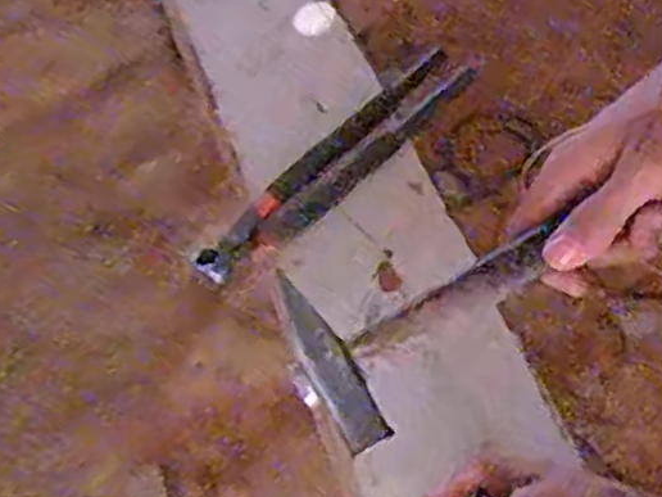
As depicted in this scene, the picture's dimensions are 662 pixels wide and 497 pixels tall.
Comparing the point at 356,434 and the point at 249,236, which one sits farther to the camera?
the point at 249,236

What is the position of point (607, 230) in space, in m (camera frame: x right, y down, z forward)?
(0.128, -0.008, 0.397)

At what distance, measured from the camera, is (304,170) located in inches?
23.70

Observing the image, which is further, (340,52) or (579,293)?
(340,52)

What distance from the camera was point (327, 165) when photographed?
1.970 ft

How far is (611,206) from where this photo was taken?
0.396 metres

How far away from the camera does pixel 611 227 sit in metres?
0.395

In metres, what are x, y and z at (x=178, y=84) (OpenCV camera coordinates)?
(-0.106, -0.118, 0.672)

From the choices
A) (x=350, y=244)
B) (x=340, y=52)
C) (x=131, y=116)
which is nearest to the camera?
(x=350, y=244)

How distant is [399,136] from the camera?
23.43 inches

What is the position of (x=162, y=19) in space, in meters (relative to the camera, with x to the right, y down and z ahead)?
(-0.113, -0.158, 0.648)

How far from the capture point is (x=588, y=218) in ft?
1.312

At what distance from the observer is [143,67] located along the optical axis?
637mm

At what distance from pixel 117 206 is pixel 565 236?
37.0cm

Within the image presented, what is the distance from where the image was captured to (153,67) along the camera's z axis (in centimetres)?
65.3

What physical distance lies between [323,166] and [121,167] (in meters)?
0.150

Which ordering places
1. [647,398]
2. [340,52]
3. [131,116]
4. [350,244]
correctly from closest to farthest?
[647,398] → [350,244] → [131,116] → [340,52]

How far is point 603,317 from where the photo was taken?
0.394 meters

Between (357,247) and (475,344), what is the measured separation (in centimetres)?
11.1

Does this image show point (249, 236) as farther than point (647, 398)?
Yes

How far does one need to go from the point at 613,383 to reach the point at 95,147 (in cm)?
39.5

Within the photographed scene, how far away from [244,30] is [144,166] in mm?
131

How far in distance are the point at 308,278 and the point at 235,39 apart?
0.225 meters
